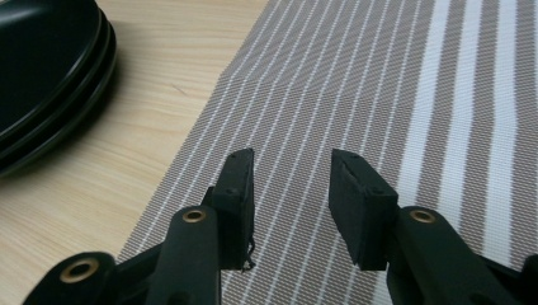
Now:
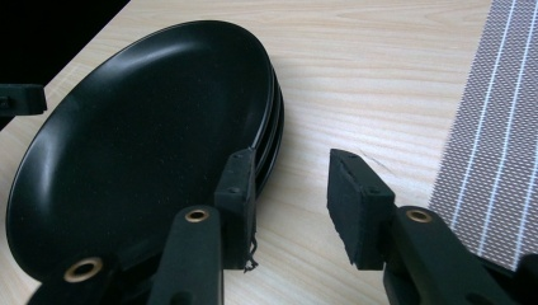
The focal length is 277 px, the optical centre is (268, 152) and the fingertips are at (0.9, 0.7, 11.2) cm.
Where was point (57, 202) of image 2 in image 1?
out of view
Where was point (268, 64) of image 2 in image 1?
[101, 16]
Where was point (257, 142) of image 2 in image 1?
[72, 74]
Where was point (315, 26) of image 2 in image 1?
[165, 0]
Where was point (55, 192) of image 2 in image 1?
out of view
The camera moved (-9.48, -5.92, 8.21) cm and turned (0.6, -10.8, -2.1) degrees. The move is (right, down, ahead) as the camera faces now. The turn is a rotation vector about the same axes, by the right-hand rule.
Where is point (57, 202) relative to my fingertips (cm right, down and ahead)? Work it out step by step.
In image 1: out of view, so can't triangulate
Estimated depth ≈ 21.6 cm
Right of the camera ≈ -16.6 cm
Down from the camera ≈ 4.0 cm
Offset = (right, down, depth) − fingertips = (-16.6, 4.0, 21.6) − (0.9, 0.7, 11.2) = (-17.5, 3.3, 10.4) cm
Between the fingers? no
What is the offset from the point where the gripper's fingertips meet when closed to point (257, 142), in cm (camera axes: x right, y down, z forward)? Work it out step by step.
In image 1: (72, 74)
Lens distortion: small
With the camera's turn undone = (72, 74) rotated by (-0.6, 10.8, 2.1) degrees = (145, 79)
Disparity in x = 145 − 257 = -112 px
Pixels from centre = 145 − 268 = -123 px
Depth = (focal length × move right − pixels from centre × move ahead) / disparity = (277 × (-9.48) − (-123) × 8.21) / (-112) = (-2625.96 − (-1009.83)) / (-112) = -1616.13 / (-112) = 14.4 cm
Right of the camera = (x − centre x) × depth / focal length = (257 − 268) × 14.4 / 277 = -0.6 cm
Down from the camera = (y − centre y) × depth / focal length = (142 − 152) × 14.4 / 277 = -0.5 cm
Offset = (right, down, depth) − fingertips = (-0.6, -0.5, 14.4) − (0.9, 0.7, 11.2) = (-1.5, -1.2, 3.2) cm
Between the fingers? no
